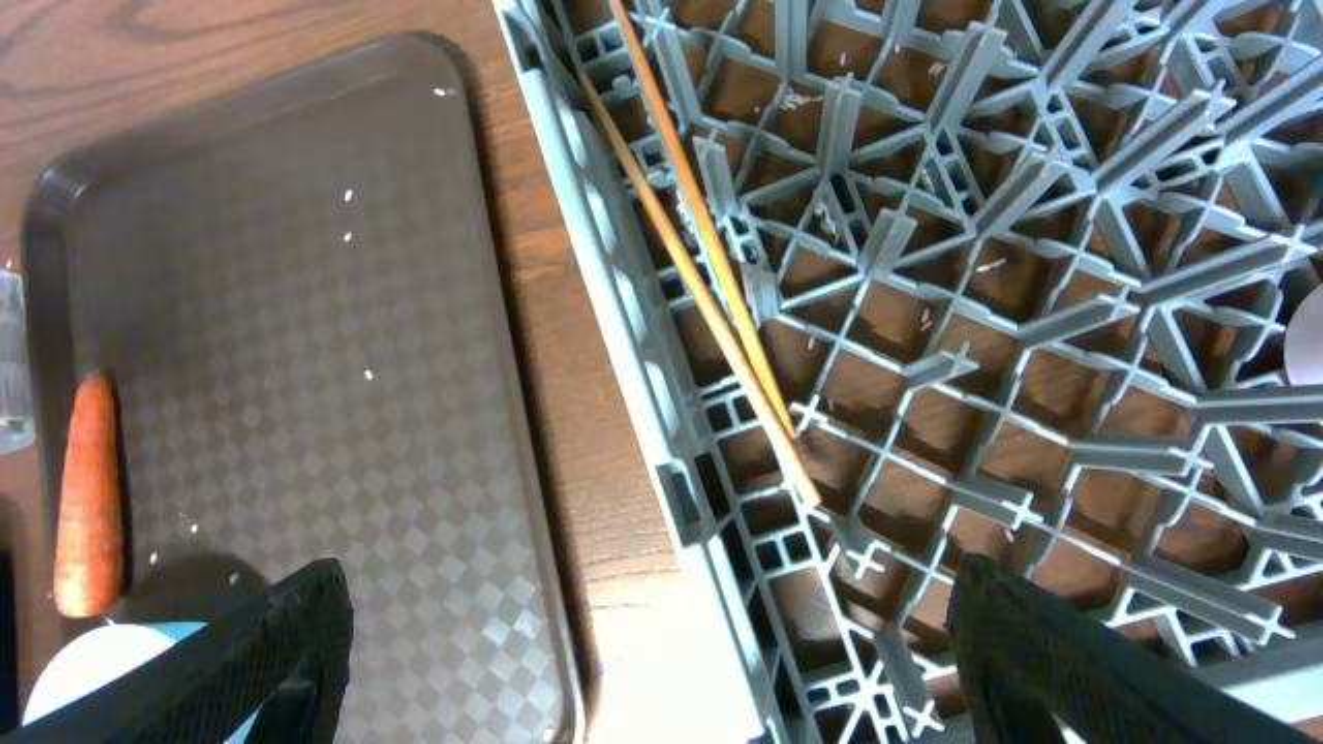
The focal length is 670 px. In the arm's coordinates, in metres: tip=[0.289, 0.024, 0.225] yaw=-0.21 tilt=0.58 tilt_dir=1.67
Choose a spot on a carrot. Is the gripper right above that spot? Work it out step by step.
Carrot: at (89, 534)
Spot straight below the gripper: (751, 502)
Offset right in the image: about -0.363 m
Offset up in the image: about -0.026 m
Image right, in the arm's axes = (cos(yaw), sin(yaw)) = (cos(-0.21), sin(-0.21)) = (0.978, -0.208)
Image up, in the arm's axes = (-sin(yaw), cos(yaw)) = (0.208, 0.978)
Move = offset right * image right + offset up * image up = -0.363 * (0.978, -0.208) + (-0.026) * (0.208, 0.978) = (-0.360, 0.050) m
Goal = tip + move = (0.289, 0.024) + (-0.360, 0.050) = (-0.071, 0.074) m
Distance to move = sqrt((-0.360)^2 + 0.050^2) = 0.363 m
Lined up (within 0.02 m)? 0.363 >= 0.02, so no
